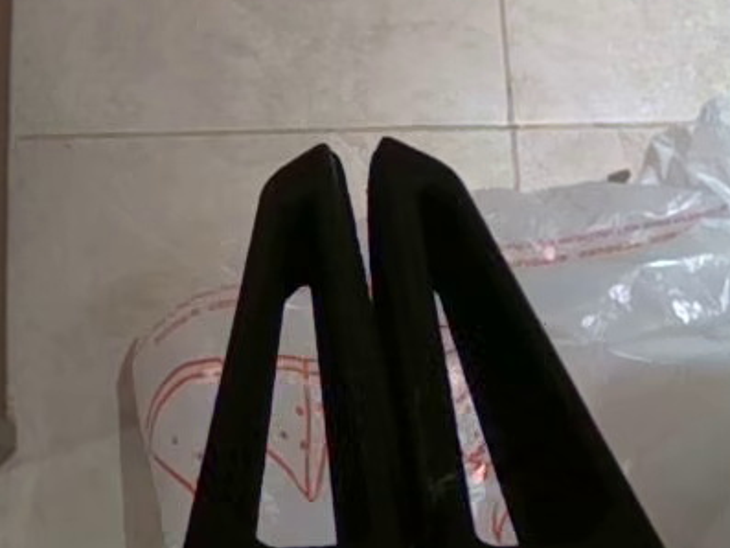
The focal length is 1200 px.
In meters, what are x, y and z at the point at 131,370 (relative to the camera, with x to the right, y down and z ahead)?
(-0.131, 0.053, 0.651)

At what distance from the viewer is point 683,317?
1.956 feet

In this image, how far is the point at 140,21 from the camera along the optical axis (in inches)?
27.67

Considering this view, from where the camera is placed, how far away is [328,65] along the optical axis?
71.0 cm

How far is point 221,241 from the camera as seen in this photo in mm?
681

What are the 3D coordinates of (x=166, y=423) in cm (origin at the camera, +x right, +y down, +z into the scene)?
(-9.4, 6.9, 54.9)

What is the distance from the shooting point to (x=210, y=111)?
2.278 feet

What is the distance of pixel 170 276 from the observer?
668 millimetres

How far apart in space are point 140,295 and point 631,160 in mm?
297

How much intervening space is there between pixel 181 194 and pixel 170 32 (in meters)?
0.101

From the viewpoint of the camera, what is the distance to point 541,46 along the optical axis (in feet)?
2.392

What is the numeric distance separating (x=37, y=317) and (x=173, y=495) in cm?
15.2

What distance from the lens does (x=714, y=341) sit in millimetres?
603

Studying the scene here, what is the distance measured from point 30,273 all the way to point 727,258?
0.368 m

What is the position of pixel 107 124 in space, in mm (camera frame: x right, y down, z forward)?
(-153, -87, 685)

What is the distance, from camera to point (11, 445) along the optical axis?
0.613 meters
